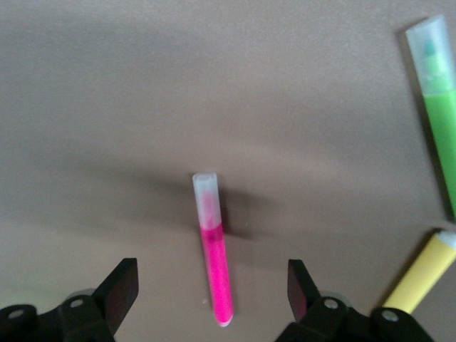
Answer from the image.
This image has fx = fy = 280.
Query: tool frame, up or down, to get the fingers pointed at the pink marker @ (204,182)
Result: The gripper should go up.
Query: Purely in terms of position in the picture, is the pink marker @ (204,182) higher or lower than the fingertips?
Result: The pink marker @ (204,182) is higher in the picture.
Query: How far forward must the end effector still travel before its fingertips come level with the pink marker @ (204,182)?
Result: That'd be 1.9 cm.
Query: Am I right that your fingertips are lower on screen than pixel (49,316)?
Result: No.
